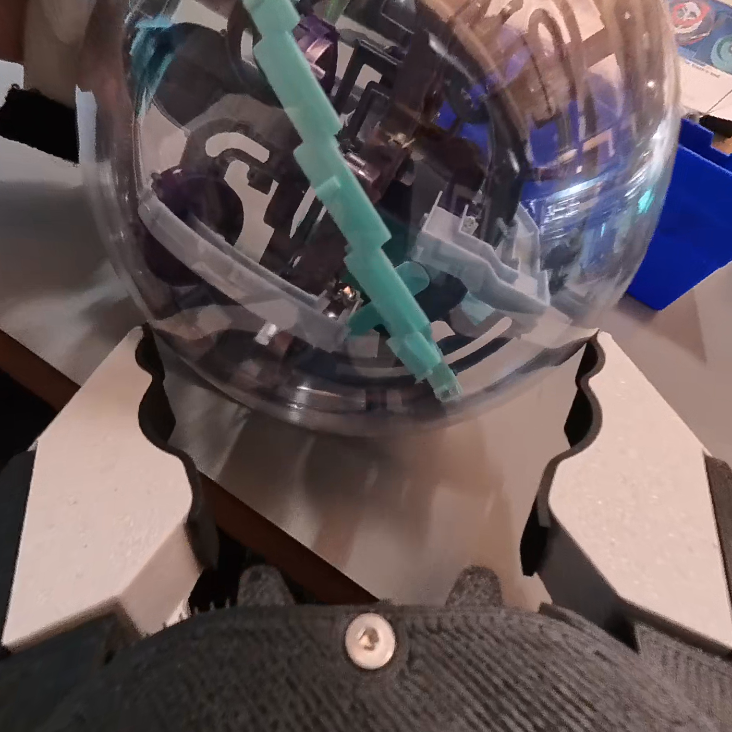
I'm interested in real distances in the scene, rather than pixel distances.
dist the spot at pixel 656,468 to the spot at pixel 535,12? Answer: 3.4 in
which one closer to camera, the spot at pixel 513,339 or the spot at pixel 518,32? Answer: the spot at pixel 518,32
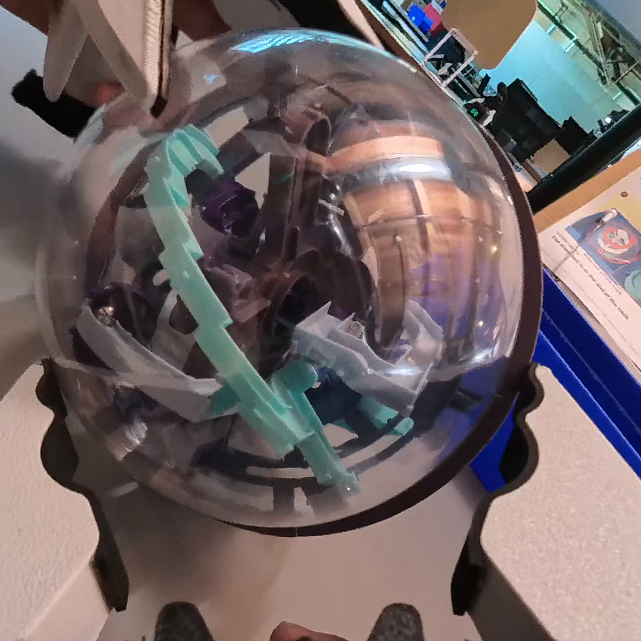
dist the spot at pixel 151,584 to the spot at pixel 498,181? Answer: 6.6 in
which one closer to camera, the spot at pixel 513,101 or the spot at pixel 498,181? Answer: the spot at pixel 498,181
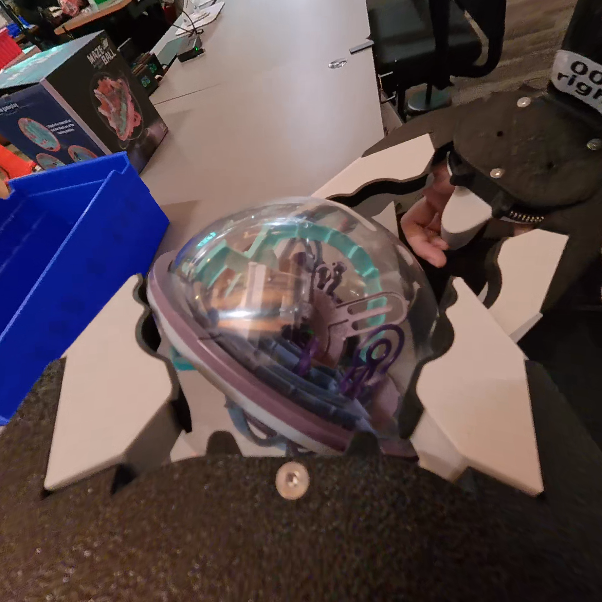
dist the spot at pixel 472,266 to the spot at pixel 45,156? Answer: 26.9 in
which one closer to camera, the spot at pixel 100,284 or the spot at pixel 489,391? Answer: the spot at pixel 489,391
